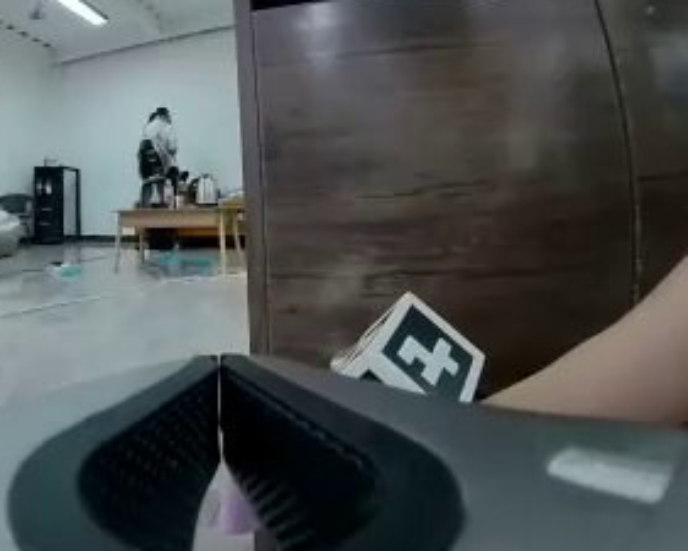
the surface at (456, 160) vs the surface at (89, 69) nearer ... The surface at (456, 160).
depth at the surface at (37, 155) ... 3.6m.
closest between the surface at (3, 179) and the surface at (89, 299) ... The surface at (89, 299).
estimated 3D distance, the surface at (441, 96) to the surface at (312, 265) ... 0.2m.
lens-to-surface at (312, 265) distance ... 0.3m.
the surface at (441, 96) depth value ... 0.3m.
dist the surface at (456, 160) to the surface at (3, 179) ... 5.1m.
